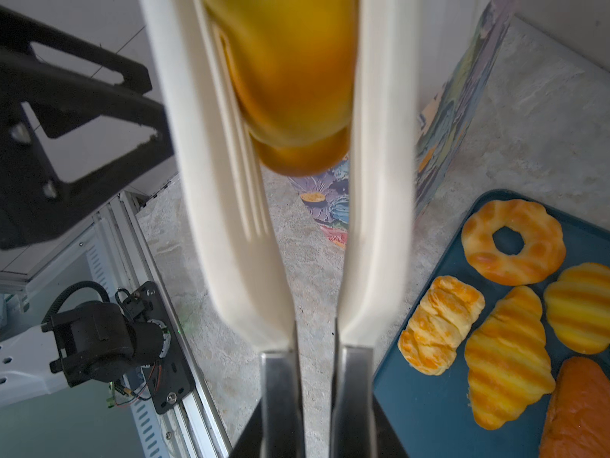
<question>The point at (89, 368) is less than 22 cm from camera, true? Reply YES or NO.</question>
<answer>NO</answer>
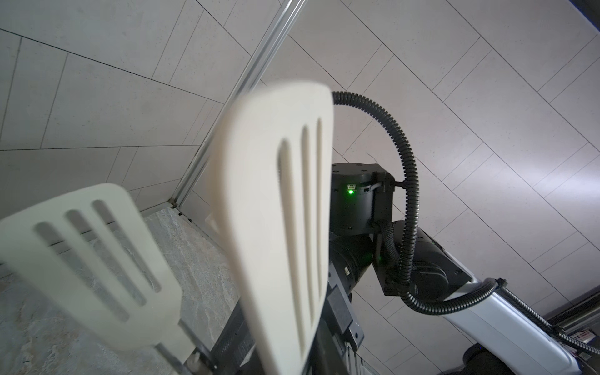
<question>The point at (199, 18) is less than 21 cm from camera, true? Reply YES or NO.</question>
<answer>NO</answer>
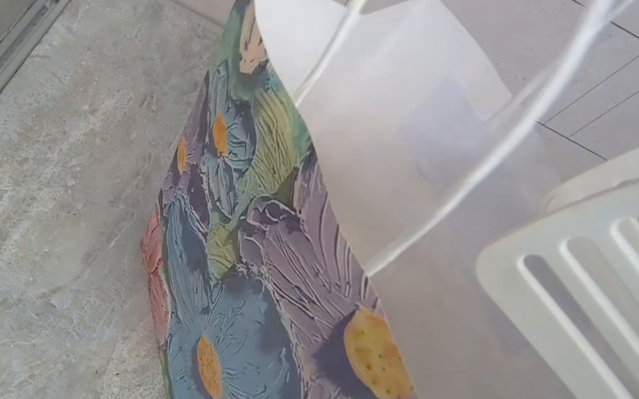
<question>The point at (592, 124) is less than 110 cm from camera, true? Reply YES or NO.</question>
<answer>YES</answer>
